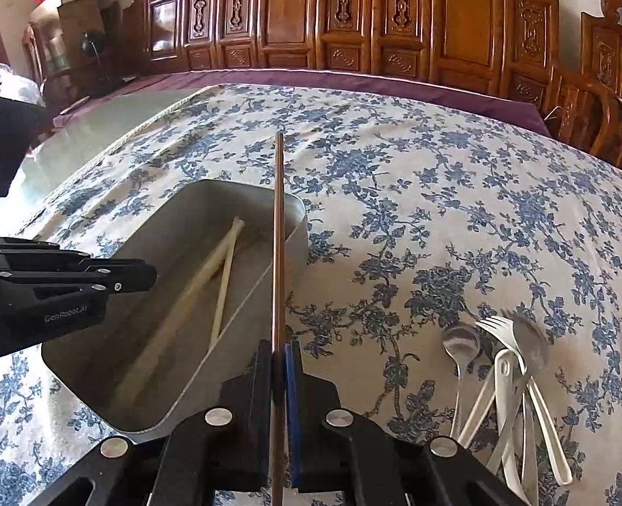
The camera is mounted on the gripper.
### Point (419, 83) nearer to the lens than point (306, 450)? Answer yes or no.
no

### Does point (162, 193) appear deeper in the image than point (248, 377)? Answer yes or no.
yes

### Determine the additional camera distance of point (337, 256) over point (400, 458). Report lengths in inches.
8.5 inches

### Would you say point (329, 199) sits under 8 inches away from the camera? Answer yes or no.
no

